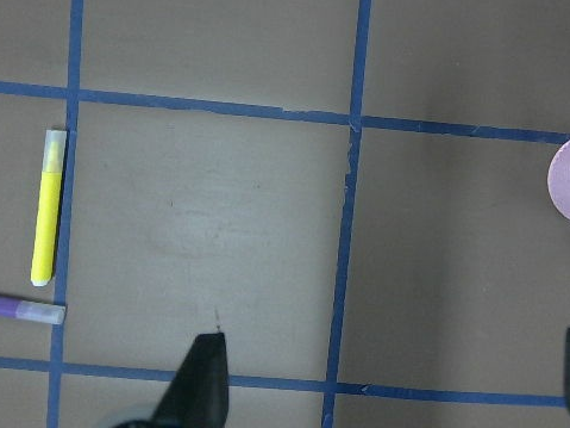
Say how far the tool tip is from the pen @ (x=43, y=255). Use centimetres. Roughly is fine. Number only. 41
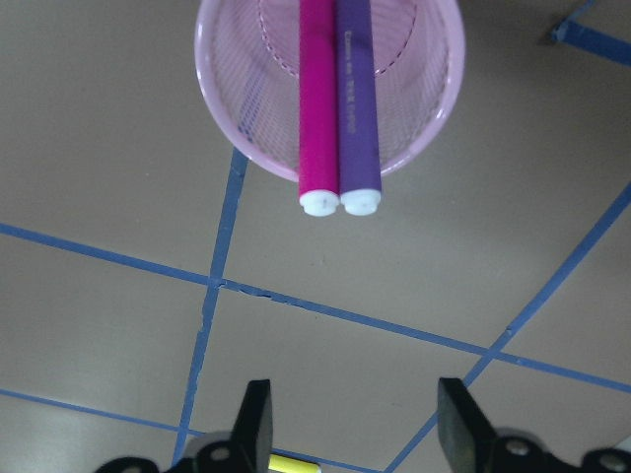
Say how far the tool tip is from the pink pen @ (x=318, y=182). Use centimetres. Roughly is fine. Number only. 8
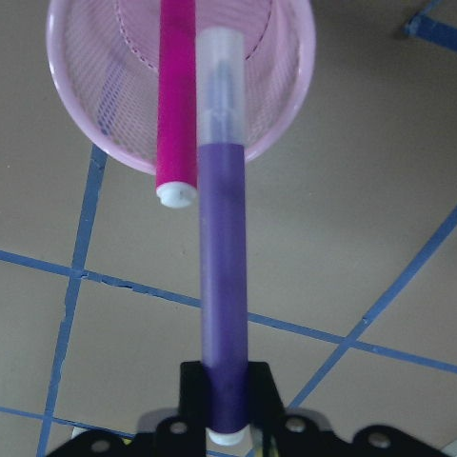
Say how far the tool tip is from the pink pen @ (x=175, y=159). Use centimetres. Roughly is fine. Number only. 8
